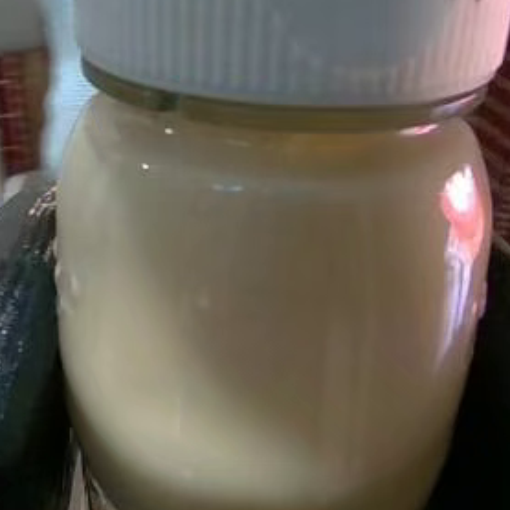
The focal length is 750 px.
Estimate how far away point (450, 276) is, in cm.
6.1
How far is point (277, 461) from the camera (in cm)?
5.9
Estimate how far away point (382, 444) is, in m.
0.061
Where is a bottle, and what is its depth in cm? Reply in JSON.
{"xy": [230, 459], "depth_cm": 5.9}
